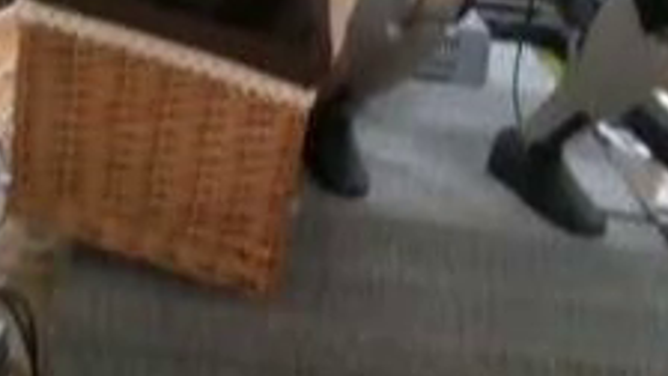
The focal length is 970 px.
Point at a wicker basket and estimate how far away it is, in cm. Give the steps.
Pixel: (159, 153)
Edges: (18, 110), (295, 194)
Size in the image = √((295 - 18)² + (194 - 110)²) = 289 px
Actual size ≈ 28.8 cm
Distance = focal length × actual size / size in the image = 970 × 28.8 / 289 = 96.7 cm
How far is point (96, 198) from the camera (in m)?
1.001
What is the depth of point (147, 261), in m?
1.028
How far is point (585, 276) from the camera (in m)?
1.191
